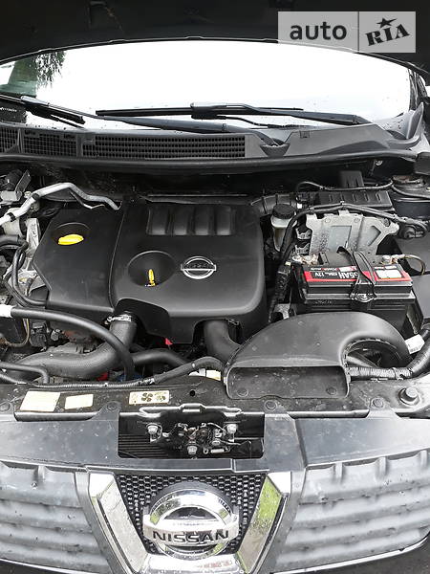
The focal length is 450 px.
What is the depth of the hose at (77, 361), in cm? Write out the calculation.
Opposite edges: (21, 364), (129, 315)
Physical size ≈ 25.6 cm
Apparent size = √((129 − 21)² + (364 − 315)²) = 119 px
Distance = focal length × physical size ÷ apparent size = 450 × 25.6 ÷ 119 = 96.8 cm
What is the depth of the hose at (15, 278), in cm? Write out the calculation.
Opposite edges: (23, 242), (44, 307)
Physical size ≈ 16.7 cm
Apparent size = √((44 − 23)² + (307 − 242)²) = 68 px
Distance = focal length × physical size ÷ apparent size = 450 × 16.7 ÷ 68 = 110.5 cm
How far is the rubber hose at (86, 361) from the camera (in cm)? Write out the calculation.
Opposite edges: (18, 362), (135, 321)
Physical size ≈ 26.7 cm
Apparent size = √((135 − 18)² + (362 − 321)²) = 124 px
Distance = focal length × physical size ÷ apparent size = 450 × 26.7 ÷ 124 = 96.9 cm
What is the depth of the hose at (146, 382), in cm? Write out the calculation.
Opposite edges: (44, 387), (215, 358)
Physical size ≈ 30.6 cm
Apparent size = √((215 − 44)² + (387 − 358)²) = 173 px
Distance = focal length × physical size ÷ apparent size = 450 × 30.6 ÷ 173 = 79.6 cm
